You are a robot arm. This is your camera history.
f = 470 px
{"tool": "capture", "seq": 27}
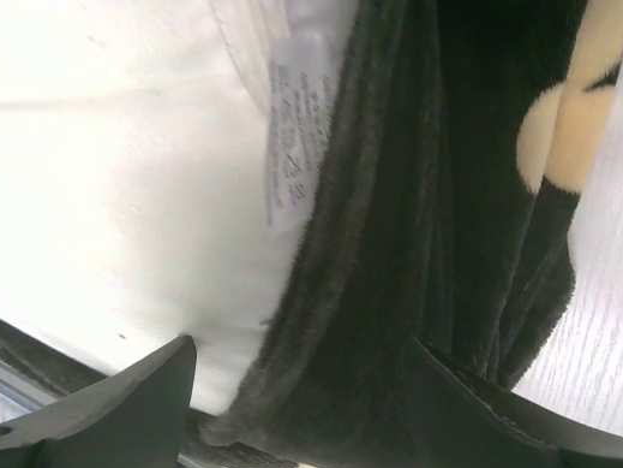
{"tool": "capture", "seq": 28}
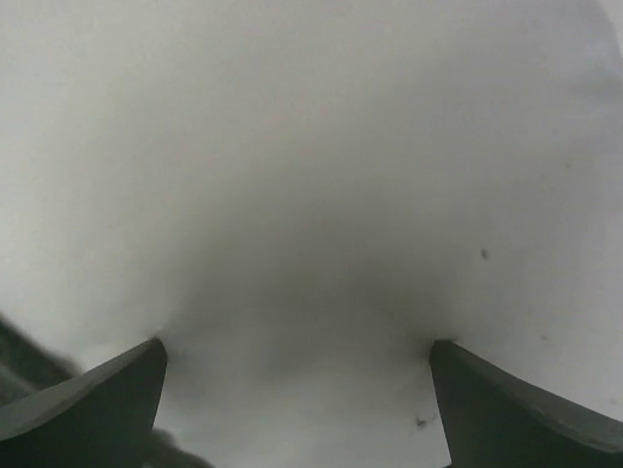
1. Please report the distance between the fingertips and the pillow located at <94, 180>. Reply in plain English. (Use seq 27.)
The pillow located at <94, 180> is located 8 cm from the end effector's fingertips.
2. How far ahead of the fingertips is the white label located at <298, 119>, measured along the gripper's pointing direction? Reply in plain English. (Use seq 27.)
The fingertips would draw even with the white label located at <298, 119> after a forward move of 3 cm.
